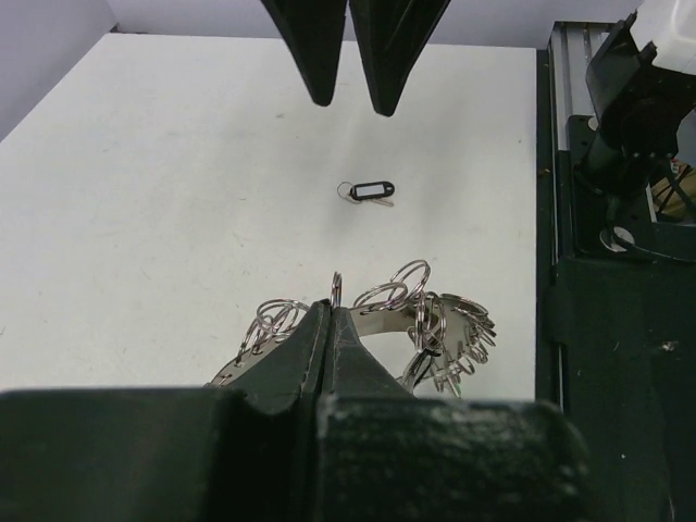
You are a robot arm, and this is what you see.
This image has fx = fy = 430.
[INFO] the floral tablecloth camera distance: no floral tablecloth in this image
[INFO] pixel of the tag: 370,191
